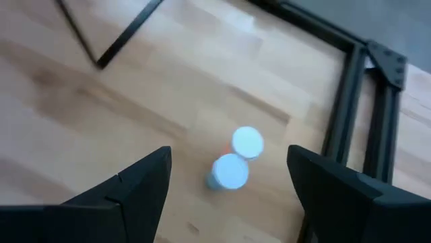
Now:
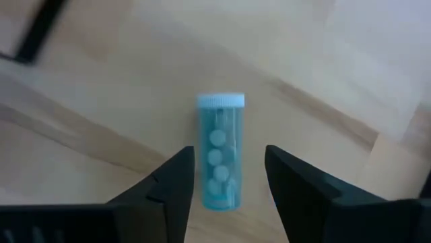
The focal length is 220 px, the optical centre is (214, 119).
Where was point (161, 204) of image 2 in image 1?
on the gripper
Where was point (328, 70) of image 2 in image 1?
[258, 82]
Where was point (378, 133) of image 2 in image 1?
[290, 117]
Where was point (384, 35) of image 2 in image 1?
[286, 68]
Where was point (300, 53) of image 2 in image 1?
[242, 74]
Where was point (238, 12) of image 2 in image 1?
[209, 53]
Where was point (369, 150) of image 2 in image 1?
[285, 126]
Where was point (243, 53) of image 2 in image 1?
[211, 72]
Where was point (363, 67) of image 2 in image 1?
[277, 82]
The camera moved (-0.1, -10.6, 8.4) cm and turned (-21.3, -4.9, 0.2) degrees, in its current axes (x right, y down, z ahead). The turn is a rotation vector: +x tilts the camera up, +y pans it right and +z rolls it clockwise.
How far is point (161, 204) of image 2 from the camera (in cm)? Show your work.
Same point in image 1: it moves with the camera, so can't triangulate
Depth by eye ≈ 5.8 cm
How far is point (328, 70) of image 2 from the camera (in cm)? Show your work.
Same point in image 1: (258, 82)
Lens distortion: small
Corrected for the turn = (258, 82) rotated by (21.3, 4.9, -0.2) degrees = (286, -15)
Parallax in y = -15 - 70 = -85 px
Pixels from centre = -15 - 119 = -134 px
Depth = (focal length × move down - pixels from centre × move ahead) / parallax = (220 × (-10.6) - (-134) × 8.4) / (-85) = (-2332 - (-1125.6)) / (-85) = -1206.4 / (-85) = 14.2 cm
